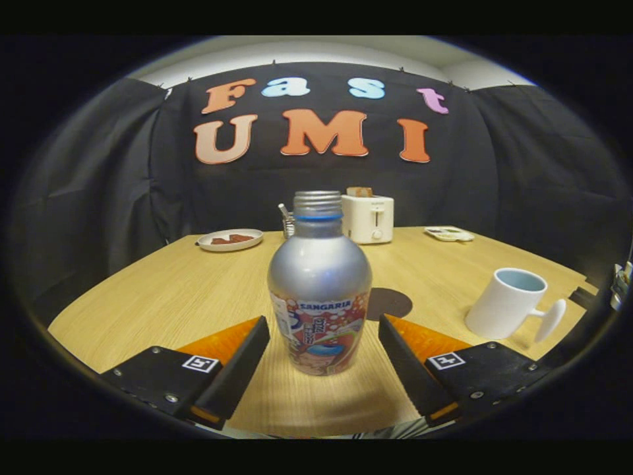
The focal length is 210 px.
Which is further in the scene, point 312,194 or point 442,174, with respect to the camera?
point 442,174

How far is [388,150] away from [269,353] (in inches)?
31.29

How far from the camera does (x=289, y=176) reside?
2.373ft

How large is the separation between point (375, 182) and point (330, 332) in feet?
2.353

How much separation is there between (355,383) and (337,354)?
0.048 metres

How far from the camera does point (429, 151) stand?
700mm

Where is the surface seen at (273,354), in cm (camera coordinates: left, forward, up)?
(4.3, 17.7, -13.3)

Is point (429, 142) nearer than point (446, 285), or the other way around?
point (446, 285)

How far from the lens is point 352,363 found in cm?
15.5

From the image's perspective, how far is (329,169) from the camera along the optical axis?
72.4 centimetres

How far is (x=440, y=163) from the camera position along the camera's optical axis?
0.712m

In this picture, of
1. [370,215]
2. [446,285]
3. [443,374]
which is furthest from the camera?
[370,215]

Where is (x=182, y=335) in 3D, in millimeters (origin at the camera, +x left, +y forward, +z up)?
(160, 189, -133)

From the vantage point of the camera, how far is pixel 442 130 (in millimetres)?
669

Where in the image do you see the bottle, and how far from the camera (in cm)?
(319,290), 11.2 cm

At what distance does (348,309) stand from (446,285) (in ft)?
0.866

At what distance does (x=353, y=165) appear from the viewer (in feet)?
2.364

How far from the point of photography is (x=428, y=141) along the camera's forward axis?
0.687 metres
